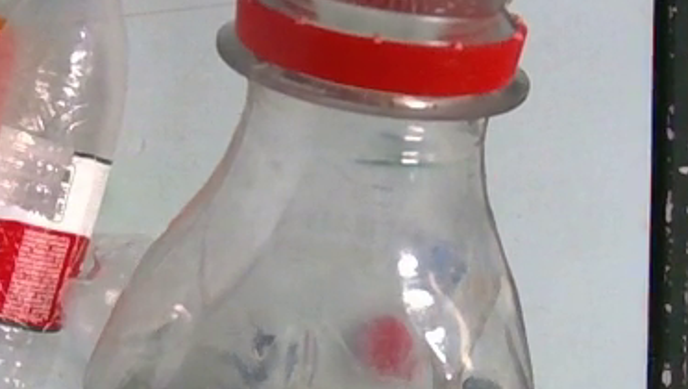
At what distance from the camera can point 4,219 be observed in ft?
1.119

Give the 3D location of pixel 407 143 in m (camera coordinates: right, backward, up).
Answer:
(0.006, -0.083, 0.005)

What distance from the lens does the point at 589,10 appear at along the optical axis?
380 millimetres

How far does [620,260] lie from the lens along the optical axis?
371mm

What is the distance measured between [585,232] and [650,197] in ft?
0.108

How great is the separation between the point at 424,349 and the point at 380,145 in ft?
0.075

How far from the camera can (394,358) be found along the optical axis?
0.282ft

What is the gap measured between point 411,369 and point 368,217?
0.017m

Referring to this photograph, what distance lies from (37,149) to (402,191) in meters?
0.301

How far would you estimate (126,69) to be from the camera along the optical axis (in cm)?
38.1

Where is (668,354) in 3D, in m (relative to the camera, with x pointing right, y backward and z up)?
(0.150, -0.365, -0.075)

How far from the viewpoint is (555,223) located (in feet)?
1.231

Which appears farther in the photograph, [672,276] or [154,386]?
[672,276]

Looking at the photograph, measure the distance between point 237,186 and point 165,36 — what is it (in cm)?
32.8

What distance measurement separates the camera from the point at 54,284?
35.4 centimetres

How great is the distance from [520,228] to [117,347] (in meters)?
0.302

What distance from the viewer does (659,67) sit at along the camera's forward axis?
0.376 meters

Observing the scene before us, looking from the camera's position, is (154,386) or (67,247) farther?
(67,247)

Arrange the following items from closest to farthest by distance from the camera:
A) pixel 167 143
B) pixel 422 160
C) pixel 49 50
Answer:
pixel 422 160 → pixel 49 50 → pixel 167 143

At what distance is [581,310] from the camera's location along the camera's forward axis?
37.1 centimetres

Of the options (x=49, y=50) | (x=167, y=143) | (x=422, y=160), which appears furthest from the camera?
(x=167, y=143)

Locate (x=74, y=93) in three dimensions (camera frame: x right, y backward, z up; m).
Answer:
(-0.118, -0.353, 0.043)

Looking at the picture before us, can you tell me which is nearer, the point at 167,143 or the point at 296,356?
the point at 296,356
